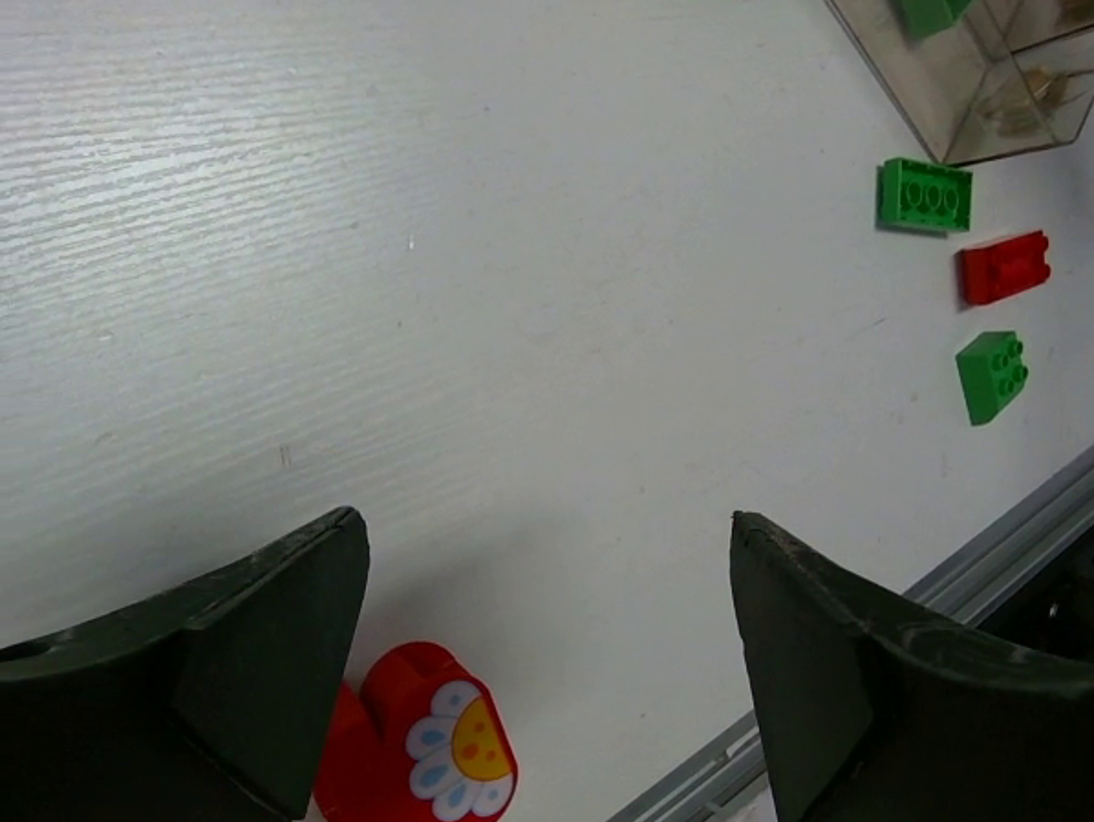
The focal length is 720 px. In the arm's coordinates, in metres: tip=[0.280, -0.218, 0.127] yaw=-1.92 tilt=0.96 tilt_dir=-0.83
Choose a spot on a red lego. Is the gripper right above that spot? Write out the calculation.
Red lego: at (997, 270)
Going straight down, the gripper lands at: (374, 476)
Error right in the picture ≈ 0.342 m
Error up in the picture ≈ 0.097 m
Picture right, in the arm's axes = (cos(yaw), sin(yaw)) = (cos(-1.92), sin(-1.92)) = (-0.342, -0.940)
Picture up, in the arm's axes = (-sin(yaw), cos(yaw)) = (0.940, -0.342)
Move = error right · picture right + error up · picture up = 0.342 · (-0.342, -0.940) + 0.097 · (0.940, -0.342) = (-0.026, -0.355) m
Target = tip + move = (0.280, -0.218) + (-0.026, -0.355) = (0.254, -0.573) m
Length of the move = √((-0.026)² + (-0.355)²) = 0.356 m
Lined up (within 0.02 m)? 0.356 ≥ 0.02, so no
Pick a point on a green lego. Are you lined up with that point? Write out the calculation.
Green lego: at (994, 374)
Going straight down, the gripper lands at: (374, 476)
Error right in the picture ≈ 0.348 m
Error up in the picture ≈ 0.039 m
Picture right, in the arm's axes = (cos(yaw), sin(yaw)) = (cos(-1.92), sin(-1.92)) = (-0.342, -0.940)
Picture up, in the arm's axes = (-sin(yaw), cos(yaw)) = (0.940, -0.342)
Move = error right · picture right + error up · picture up = 0.348 · (-0.342, -0.940) + 0.039 · (0.940, -0.342) = (-0.082, -0.340) m
Target = tip + move = (0.280, -0.218) + (-0.082, -0.340) = (0.198, -0.558) m
Length of the move = √((-0.082)² + (-0.340)²) = 0.350 m
Lined up (within 0.02 m)? 0.350 ≥ 0.02, so no
